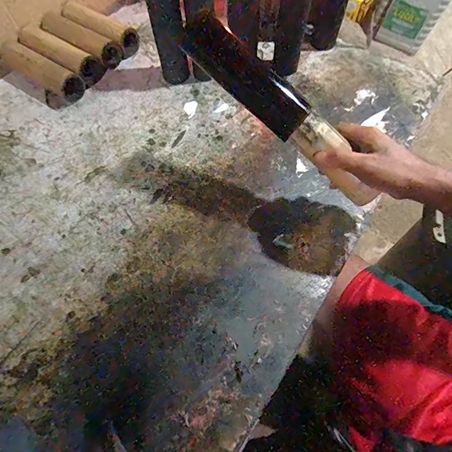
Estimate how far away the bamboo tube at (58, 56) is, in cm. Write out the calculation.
Edge pixels: (22, 28), (101, 78)
Real size ≈ 18.8 cm
Size in pixels = √((101 - 22)² + (78 - 28)²) = 93 px
Focal length ≈ 320 px
Distance from the camera = focal length × real size / size in pixels = 320 × 18.8 / 93 = 64.7 cm
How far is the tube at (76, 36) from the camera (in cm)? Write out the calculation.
Edge pixels: (43, 15), (121, 61)
Real size ≈ 18.4 cm
Size in pixels = √((121 - 43)² + (61 - 15)²) = 91 px
Distance from the camera = focal length × real size / size in pixels = 320 × 18.4 / 91 = 64.7 cm
